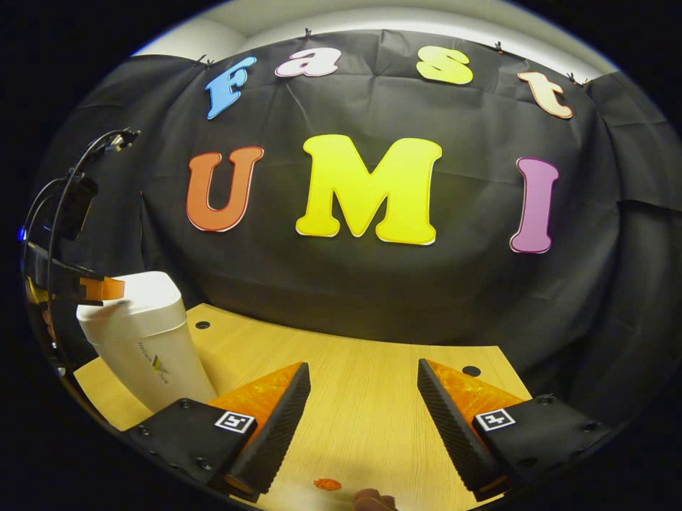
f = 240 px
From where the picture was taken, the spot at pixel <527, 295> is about 526 mm away.
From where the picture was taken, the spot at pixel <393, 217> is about 572 mm away.
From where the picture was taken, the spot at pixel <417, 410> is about 383 mm away.
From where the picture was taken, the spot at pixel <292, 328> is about 720 mm away.
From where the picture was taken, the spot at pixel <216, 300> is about 798 mm away.
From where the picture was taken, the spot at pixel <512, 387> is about 402 mm away.
